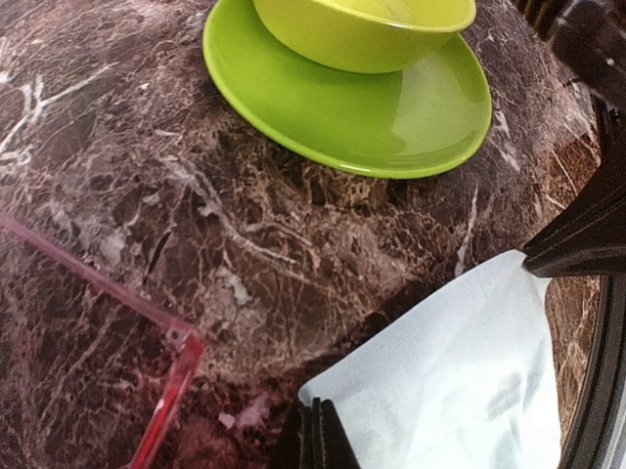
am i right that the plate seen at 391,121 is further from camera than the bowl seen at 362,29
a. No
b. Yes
b
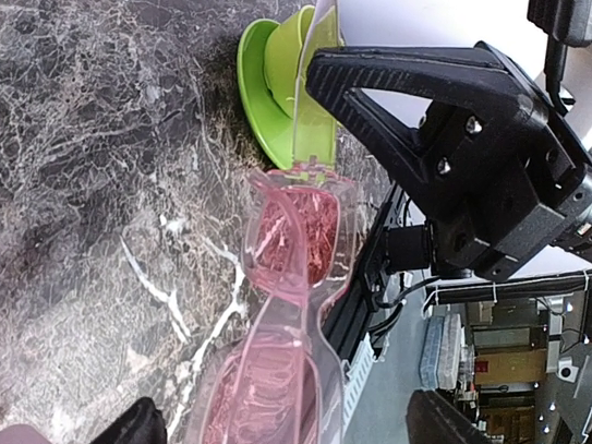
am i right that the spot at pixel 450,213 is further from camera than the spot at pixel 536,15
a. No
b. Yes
b
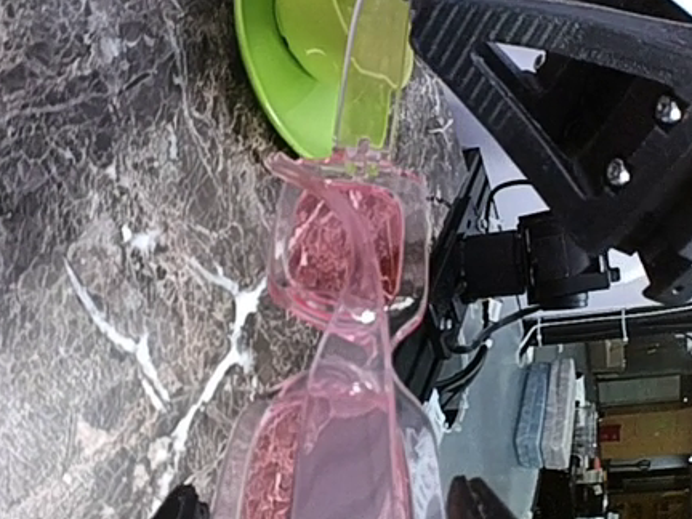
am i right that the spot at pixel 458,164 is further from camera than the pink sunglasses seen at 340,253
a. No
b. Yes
b
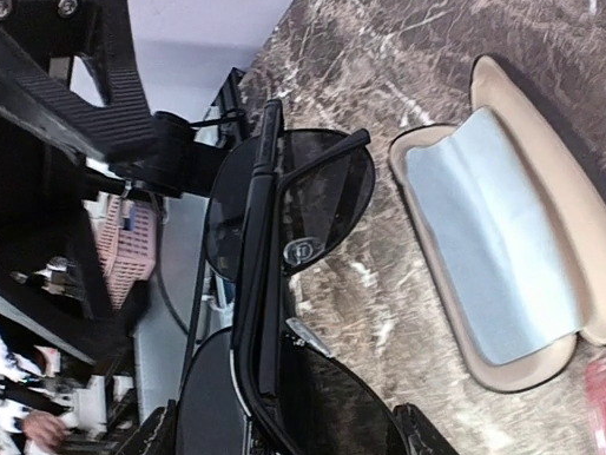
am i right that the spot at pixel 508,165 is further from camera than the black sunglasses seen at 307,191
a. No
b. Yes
b
